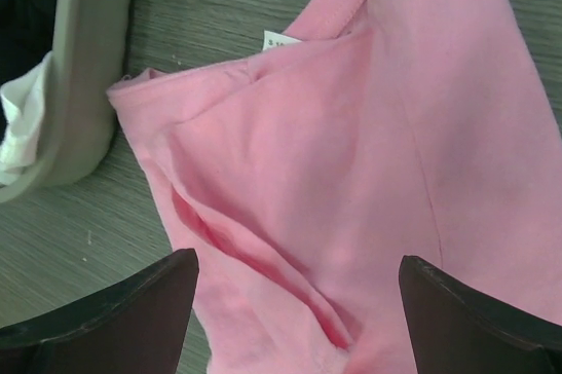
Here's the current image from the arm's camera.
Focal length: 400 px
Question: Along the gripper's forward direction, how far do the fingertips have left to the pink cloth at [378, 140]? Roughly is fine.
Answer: approx. 0.08 metres

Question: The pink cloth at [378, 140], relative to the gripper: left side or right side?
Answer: right

